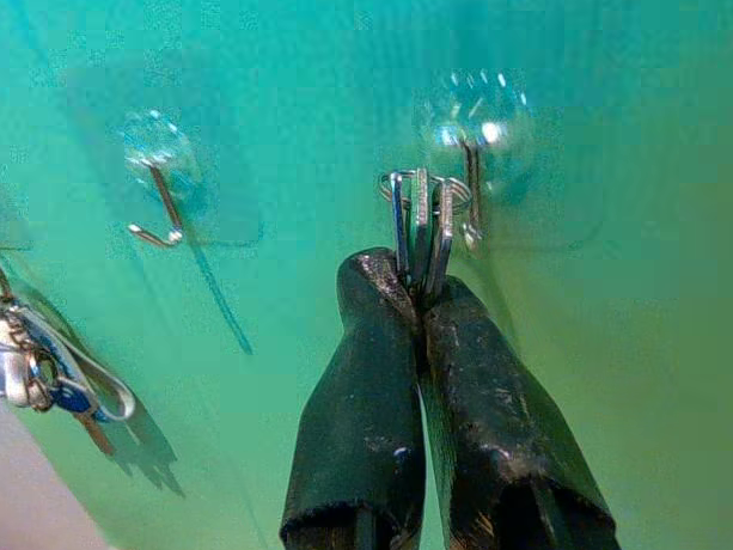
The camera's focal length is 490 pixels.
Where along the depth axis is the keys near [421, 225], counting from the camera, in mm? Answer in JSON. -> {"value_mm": 95}
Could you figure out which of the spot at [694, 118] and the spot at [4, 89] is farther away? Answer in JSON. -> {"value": "spot at [4, 89]"}
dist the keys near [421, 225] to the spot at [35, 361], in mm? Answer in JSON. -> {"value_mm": 190}
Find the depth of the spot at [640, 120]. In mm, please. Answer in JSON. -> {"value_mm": 96}
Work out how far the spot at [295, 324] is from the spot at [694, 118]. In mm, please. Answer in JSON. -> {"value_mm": 123}
